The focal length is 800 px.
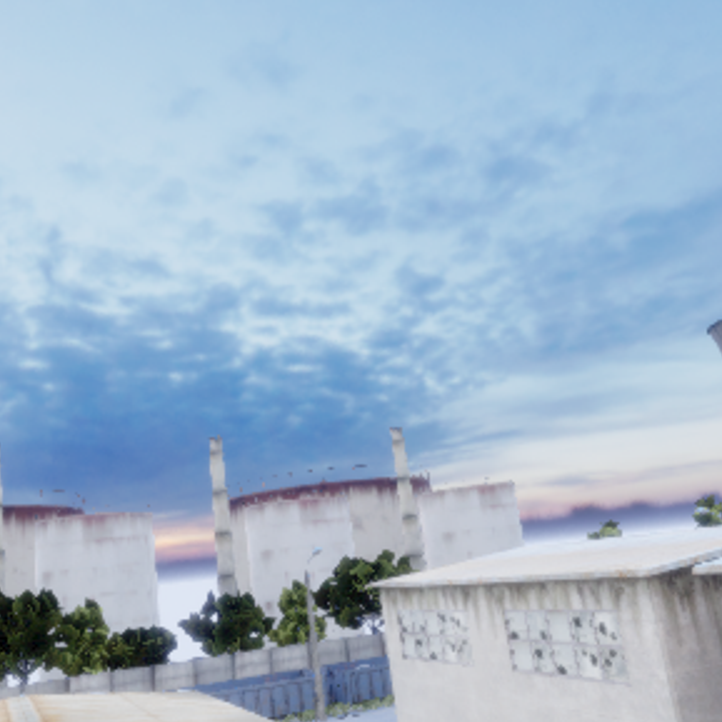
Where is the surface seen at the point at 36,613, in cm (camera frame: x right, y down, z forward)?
(-2359, 1854, 5509)

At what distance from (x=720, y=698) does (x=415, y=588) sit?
13525 millimetres

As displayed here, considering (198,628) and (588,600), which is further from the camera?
(198,628)

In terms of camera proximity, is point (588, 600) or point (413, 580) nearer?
point (588, 600)

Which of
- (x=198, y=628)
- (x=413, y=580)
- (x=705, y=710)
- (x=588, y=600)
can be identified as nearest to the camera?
(x=705, y=710)

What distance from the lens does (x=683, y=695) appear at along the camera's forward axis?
22.4 metres

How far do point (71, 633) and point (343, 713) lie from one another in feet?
67.5

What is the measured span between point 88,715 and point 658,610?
54.4 ft

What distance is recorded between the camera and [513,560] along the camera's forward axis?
33789 mm

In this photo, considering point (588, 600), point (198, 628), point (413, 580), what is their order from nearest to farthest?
point (588, 600)
point (413, 580)
point (198, 628)

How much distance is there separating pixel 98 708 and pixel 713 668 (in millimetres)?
18249

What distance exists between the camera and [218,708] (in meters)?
25.1

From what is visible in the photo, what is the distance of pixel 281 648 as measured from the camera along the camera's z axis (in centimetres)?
5872

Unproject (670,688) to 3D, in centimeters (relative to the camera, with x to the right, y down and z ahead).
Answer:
(814, 895, 2228)

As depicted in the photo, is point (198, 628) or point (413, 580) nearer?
point (413, 580)

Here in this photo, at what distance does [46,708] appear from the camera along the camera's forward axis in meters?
24.3

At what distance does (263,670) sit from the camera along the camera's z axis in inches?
2270

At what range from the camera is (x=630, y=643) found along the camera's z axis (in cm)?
2344

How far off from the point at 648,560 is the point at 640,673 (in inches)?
124

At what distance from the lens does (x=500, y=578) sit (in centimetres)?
2814

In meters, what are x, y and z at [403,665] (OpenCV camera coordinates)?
(1.63, 13.57, 35.05)

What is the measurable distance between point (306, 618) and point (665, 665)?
4568cm

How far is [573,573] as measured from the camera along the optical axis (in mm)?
24931
